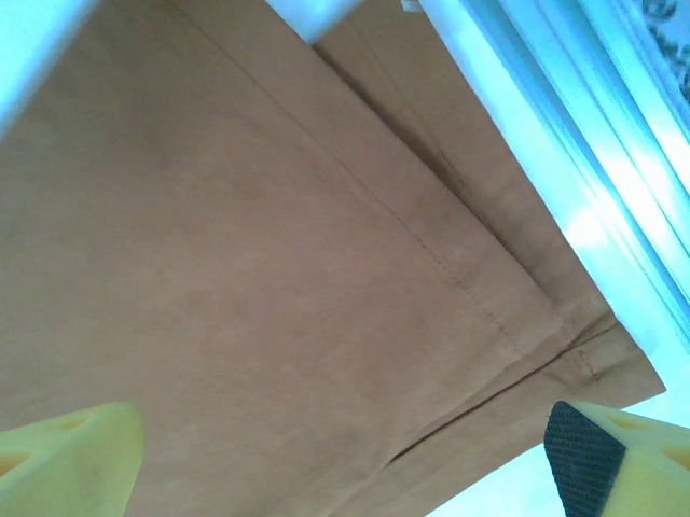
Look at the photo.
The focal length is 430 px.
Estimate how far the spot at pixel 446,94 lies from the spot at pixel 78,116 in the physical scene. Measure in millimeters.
122 mm
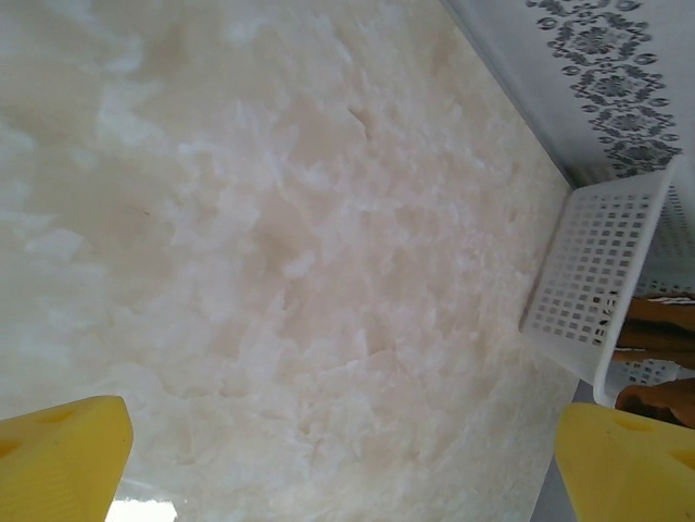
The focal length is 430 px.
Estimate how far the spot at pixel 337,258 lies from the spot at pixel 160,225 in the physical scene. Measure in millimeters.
121 mm
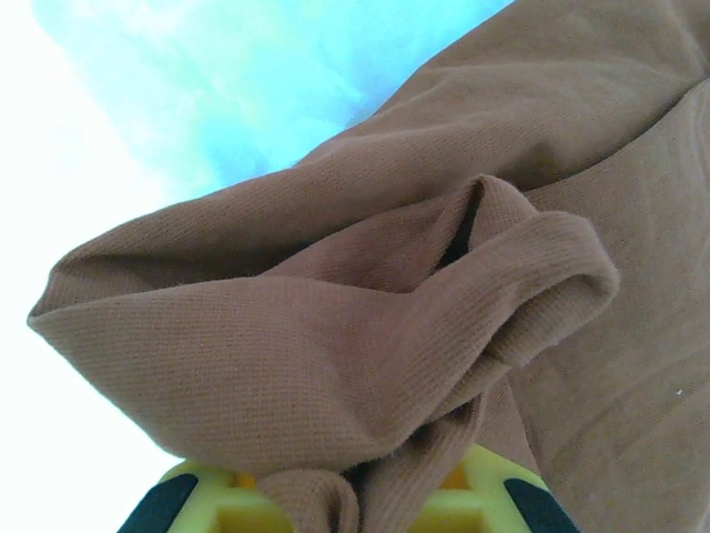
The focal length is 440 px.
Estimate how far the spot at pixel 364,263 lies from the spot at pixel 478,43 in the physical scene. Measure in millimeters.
97 mm
